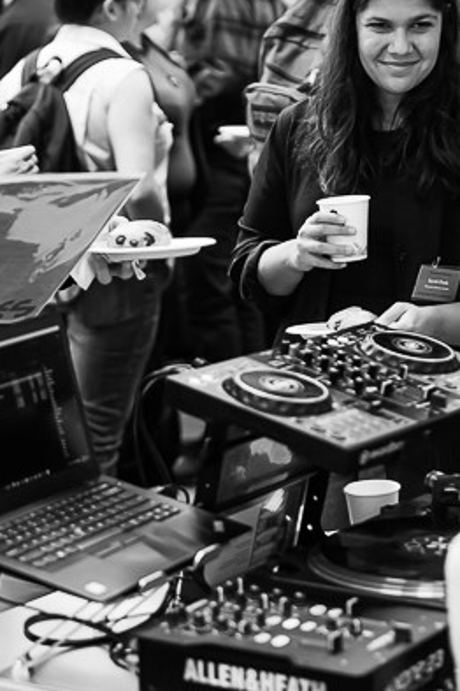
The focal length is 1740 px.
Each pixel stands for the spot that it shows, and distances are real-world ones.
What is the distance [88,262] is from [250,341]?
12.9 feet

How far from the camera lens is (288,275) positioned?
2955 millimetres

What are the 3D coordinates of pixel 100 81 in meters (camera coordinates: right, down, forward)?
(-0.34, -0.69, 4.53)

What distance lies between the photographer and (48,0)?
565 cm

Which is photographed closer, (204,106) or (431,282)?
(431,282)

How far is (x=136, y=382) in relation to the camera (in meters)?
5.02

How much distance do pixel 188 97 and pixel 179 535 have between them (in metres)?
3.53

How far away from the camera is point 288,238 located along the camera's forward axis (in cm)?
313

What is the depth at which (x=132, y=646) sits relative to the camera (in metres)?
2.09

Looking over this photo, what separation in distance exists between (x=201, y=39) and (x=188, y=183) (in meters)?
1.05

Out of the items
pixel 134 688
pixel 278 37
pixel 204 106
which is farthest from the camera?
pixel 204 106

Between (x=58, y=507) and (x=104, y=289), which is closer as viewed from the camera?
(x=58, y=507)

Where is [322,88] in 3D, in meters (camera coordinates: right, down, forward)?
(0.16, -0.45, 3.02)

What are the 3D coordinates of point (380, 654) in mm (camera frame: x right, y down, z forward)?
(156, 322, 1821)

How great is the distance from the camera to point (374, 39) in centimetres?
293

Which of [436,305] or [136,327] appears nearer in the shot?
[436,305]

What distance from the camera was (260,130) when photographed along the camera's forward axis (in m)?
4.04

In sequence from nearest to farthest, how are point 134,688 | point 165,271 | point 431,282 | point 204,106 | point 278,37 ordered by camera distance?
point 134,688 < point 431,282 < point 278,37 < point 165,271 < point 204,106

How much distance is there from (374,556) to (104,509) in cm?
36

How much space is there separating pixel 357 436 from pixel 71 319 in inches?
113

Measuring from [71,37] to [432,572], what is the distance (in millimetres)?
2897

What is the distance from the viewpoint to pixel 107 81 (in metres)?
4.53

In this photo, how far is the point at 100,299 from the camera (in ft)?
15.6
